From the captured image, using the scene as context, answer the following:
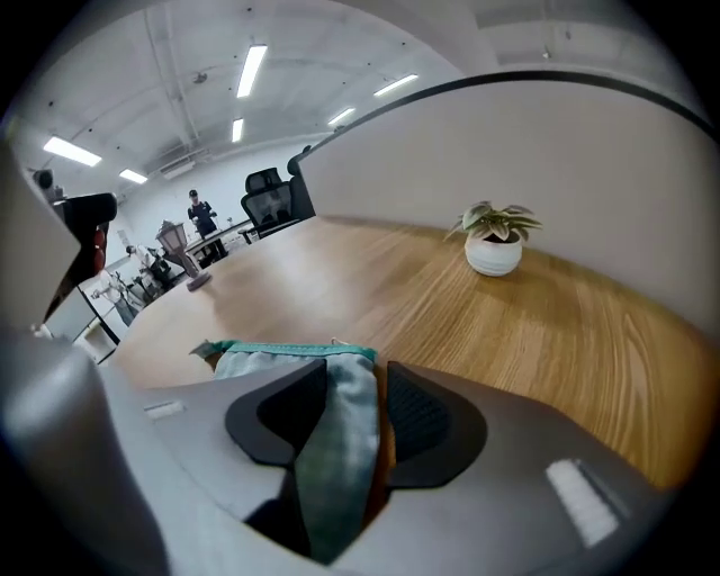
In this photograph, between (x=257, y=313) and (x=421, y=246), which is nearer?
(x=257, y=313)

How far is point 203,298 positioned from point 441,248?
1.571ft

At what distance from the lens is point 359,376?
10.2cm

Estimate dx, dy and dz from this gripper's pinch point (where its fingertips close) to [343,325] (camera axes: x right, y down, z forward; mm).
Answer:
(-7, -11, 55)

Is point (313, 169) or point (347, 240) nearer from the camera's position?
point (347, 240)

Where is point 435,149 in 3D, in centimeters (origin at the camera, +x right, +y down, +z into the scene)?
(13.3, -23.0, 23.4)

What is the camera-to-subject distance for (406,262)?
23.0 cm

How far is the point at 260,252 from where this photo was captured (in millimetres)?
442

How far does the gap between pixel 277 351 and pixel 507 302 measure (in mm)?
220

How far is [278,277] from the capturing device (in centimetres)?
28.4

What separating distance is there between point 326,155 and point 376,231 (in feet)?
1.052

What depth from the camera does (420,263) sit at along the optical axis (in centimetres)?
22.1

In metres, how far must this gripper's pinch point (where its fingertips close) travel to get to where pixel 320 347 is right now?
0.036

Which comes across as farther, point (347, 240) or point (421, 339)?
point (347, 240)

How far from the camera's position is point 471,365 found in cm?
10.2

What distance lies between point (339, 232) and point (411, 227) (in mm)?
176

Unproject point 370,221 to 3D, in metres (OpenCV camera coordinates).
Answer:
(0.033, -0.165, 0.443)

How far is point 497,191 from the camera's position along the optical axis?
0.198 meters

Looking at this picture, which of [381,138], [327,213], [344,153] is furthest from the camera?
[327,213]

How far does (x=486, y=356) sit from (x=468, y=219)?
0.131 metres

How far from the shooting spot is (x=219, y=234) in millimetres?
2169

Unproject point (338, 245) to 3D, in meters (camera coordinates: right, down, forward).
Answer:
(-0.042, -0.074, 0.340)

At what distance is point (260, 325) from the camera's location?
187 mm

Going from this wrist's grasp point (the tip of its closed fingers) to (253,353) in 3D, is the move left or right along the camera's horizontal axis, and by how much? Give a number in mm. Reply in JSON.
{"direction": "left", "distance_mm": 87}

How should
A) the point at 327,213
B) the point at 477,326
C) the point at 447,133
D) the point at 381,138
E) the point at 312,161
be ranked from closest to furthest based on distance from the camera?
the point at 477,326
the point at 447,133
the point at 381,138
the point at 312,161
the point at 327,213

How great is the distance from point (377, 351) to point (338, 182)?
0.514m
